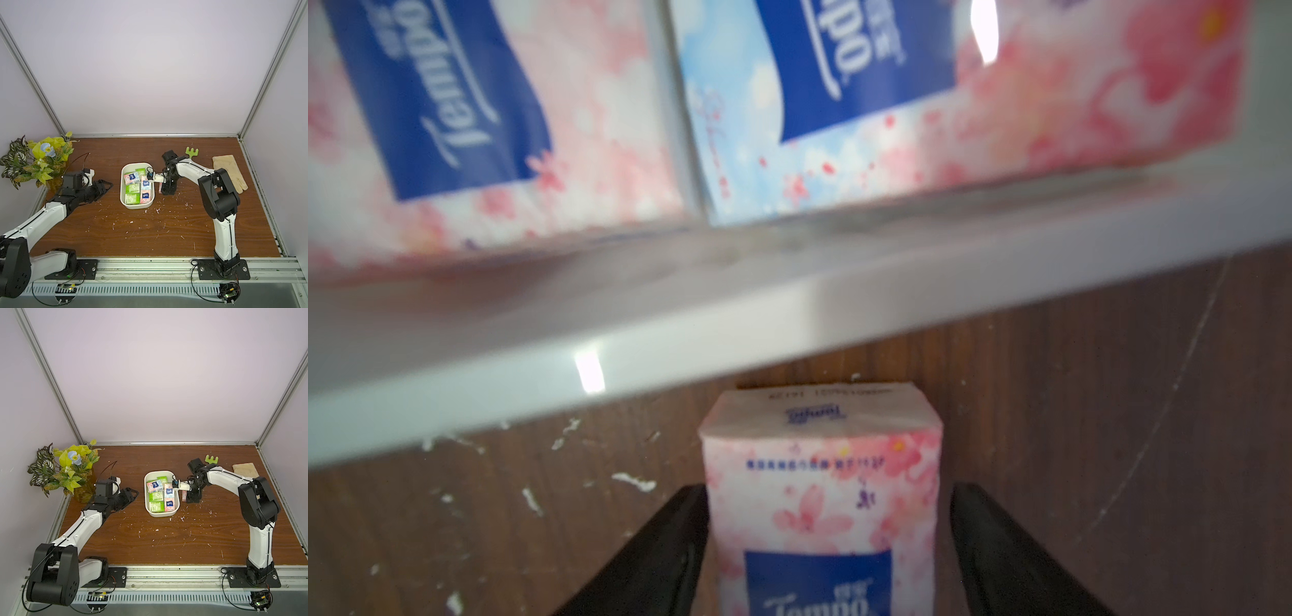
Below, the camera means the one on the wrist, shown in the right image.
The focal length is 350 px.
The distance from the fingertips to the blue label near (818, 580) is 0.02 m.
